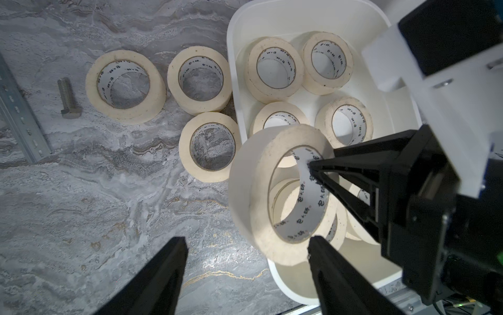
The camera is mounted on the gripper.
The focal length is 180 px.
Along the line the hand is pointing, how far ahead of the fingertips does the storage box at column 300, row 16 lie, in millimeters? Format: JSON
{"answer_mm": 351}

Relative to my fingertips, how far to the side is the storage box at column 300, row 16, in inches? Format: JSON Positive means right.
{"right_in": 4.0}

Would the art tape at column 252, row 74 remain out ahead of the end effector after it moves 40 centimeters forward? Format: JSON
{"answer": false}

